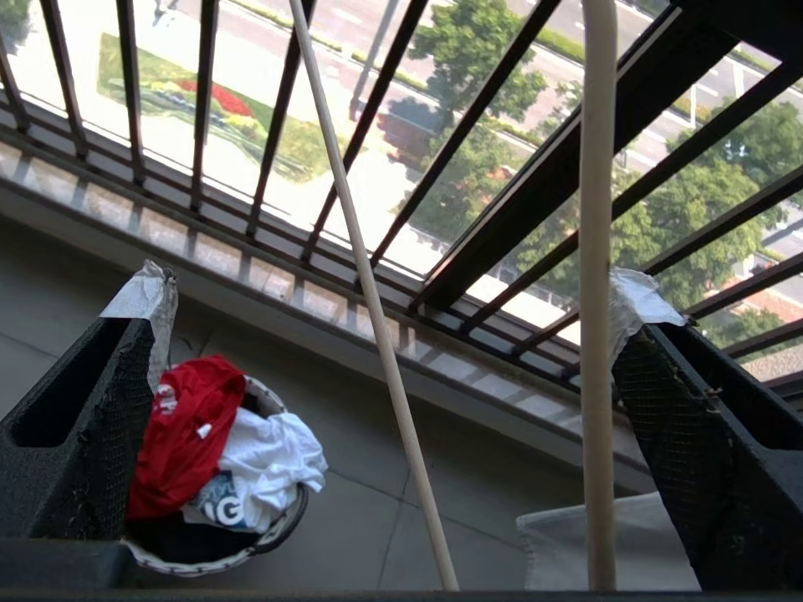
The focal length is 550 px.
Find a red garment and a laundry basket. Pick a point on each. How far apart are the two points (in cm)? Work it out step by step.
Red garment: at (203, 385), depth: about 94.1 cm
Laundry basket: at (196, 550), depth: about 88.5 cm
Difference in the image plane: about 26.1 cm
Depth difference = 94.1 - 88.5 = 5.6 cm
Straight-line distance = sqrt(difference in the image plane^2 + depth difference^2) = sqrt(26.1^2 + 5.6^2) = 26.7 cm
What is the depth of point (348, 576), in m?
1.219
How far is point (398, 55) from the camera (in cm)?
69.3
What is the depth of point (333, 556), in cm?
122.6
